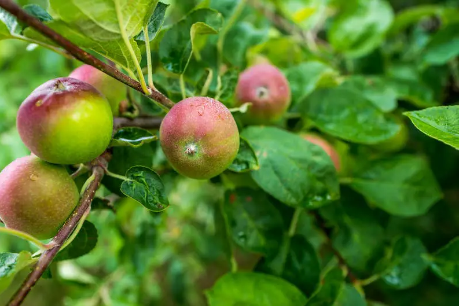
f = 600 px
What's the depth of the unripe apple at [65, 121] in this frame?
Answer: 30.7 centimetres
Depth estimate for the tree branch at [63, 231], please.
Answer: 31.2 centimetres
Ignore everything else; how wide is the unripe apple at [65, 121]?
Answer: 5.1 centimetres
